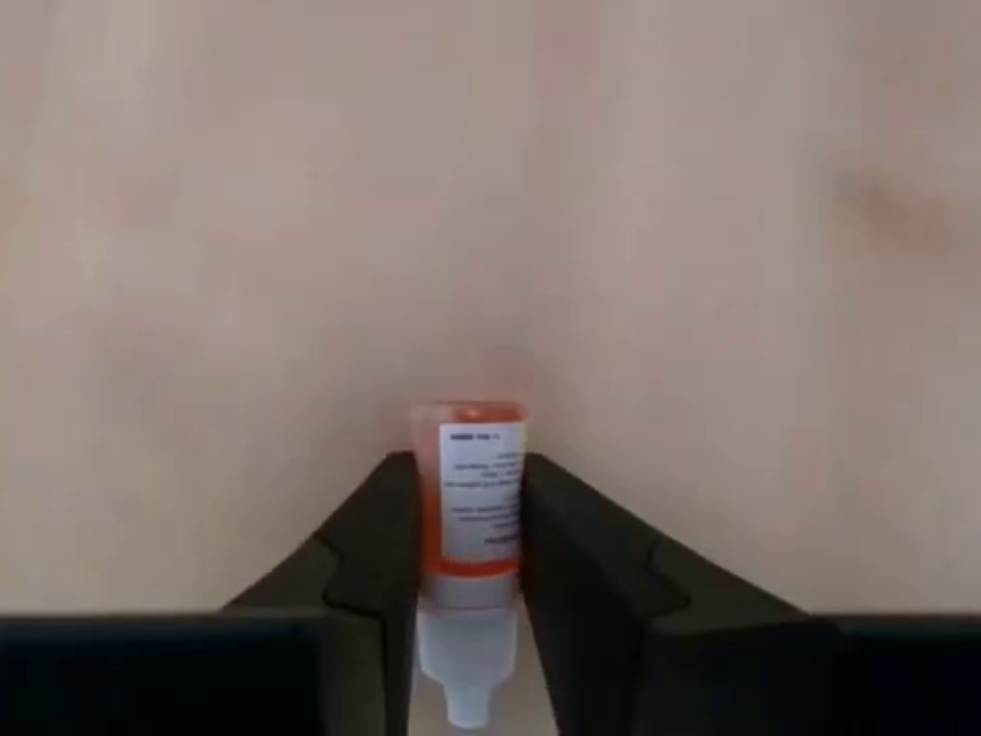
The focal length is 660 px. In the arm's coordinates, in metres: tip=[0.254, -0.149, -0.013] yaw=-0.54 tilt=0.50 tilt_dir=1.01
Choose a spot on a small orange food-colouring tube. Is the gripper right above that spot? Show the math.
Small orange food-colouring tube: at (469, 461)
Going straight down, the gripper lands at: (469, 489)
Error right in the picture ≈ -0.003 m
Error up in the picture ≈ 0.004 m
Picture right, in the arm's axes = (cos(yaw), sin(yaw)) = (cos(-0.54), sin(-0.54)) = (0.858, -0.514)
Picture up, in the arm's axes = (-sin(yaw), cos(yaw)) = (0.514, 0.858)
Move = error right * picture right + error up * picture up = -0.003 * (0.858, -0.514) + 0.004 * (0.514, 0.858) = (-0.001, 0.005) m
New position = tip + move = (0.254, -0.149) + (-0.001, 0.005) = (0.253, -0.144) m
Distance to move = sqrt((-0.001)^2 + 0.005^2) = 0.005 m
Lined up (within 0.02 m)? 0.005 < 0.02, so yes
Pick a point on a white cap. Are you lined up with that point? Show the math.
White cap: at (464, 665)
Going straight down, the gripper lands at: (469, 489)
Error right in the picture ≈ -0.003 m
Error up in the picture ≈ -0.025 m
Picture right, in the arm's axes = (cos(yaw), sin(yaw)) = (cos(-0.54), sin(-0.54)) = (0.858, -0.514)
Picture up, in the arm's axes = (-sin(yaw), cos(yaw)) = (0.514, 0.858)
Move = error right * picture right + error up * picture up = -0.003 * (0.858, -0.514) + (-0.025) * (0.514, 0.858) = (-0.015, -0.020) m
New position = tip + move = (0.254, -0.149) + (-0.015, -0.020) = (0.239, -0.169) m
Distance to move = sqrt((-0.015)^2 + (-0.020)^2) = 0.025 m
Lined up (within 0.02 m)? 0.025 >= 0.02, so no
